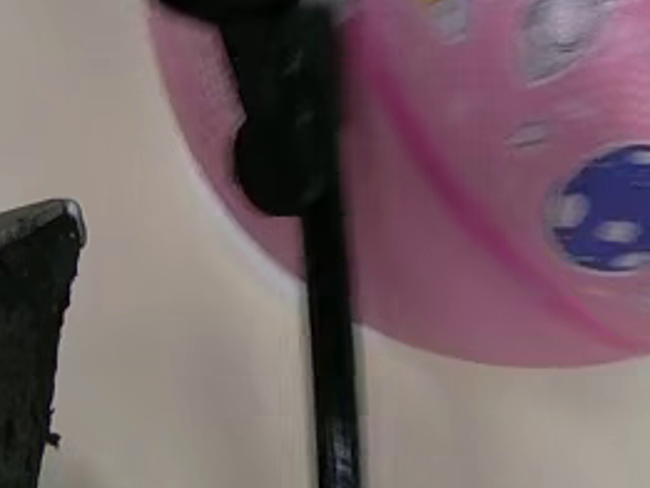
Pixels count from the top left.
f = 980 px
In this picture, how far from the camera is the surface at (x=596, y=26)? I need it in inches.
5.5 in
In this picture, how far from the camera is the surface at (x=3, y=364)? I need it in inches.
3.2 in
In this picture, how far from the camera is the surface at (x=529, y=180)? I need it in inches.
5.9 in
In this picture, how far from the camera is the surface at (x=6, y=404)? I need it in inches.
3.3 in
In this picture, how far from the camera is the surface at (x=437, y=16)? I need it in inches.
5.8 in
